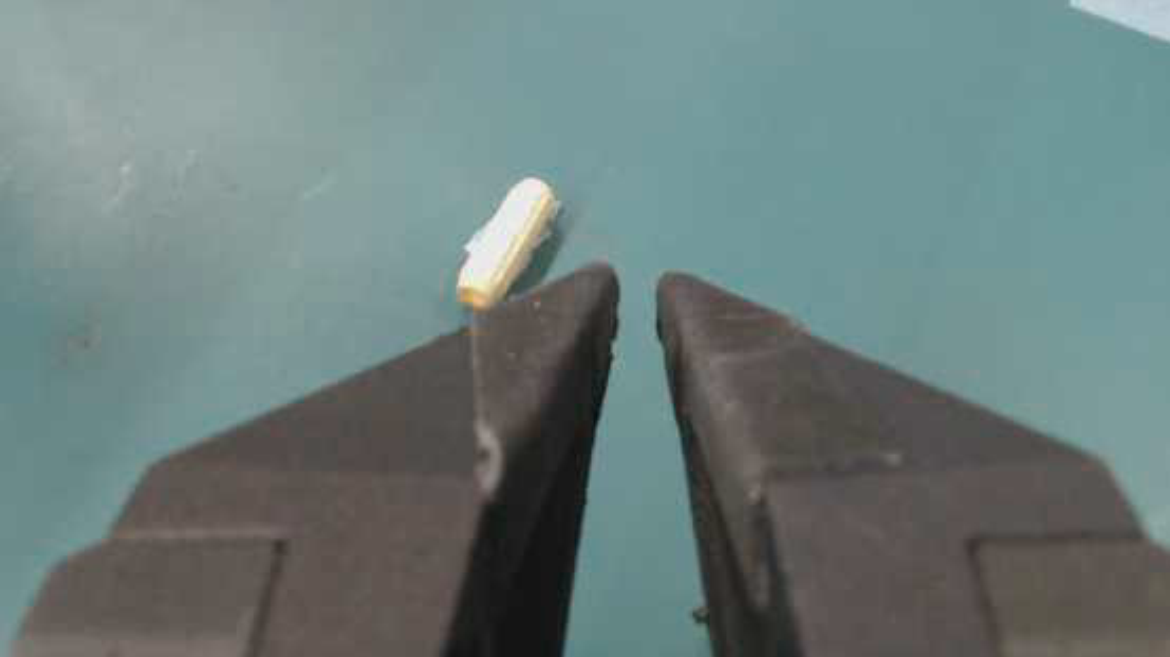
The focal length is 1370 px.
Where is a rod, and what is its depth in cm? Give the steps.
Location: (505, 241)
Edges: (482, 225), (540, 272)
Apparent size = √((540 − 482)² + (272 − 225)²) = 75 px
Actual size ≈ 1.3 cm
Depth = focal length × actual size ÷ apparent size = 1370 × 1.3 ÷ 75 = 23.7 cm
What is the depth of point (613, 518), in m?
0.214
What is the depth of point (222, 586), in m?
0.079
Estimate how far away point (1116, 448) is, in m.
0.239
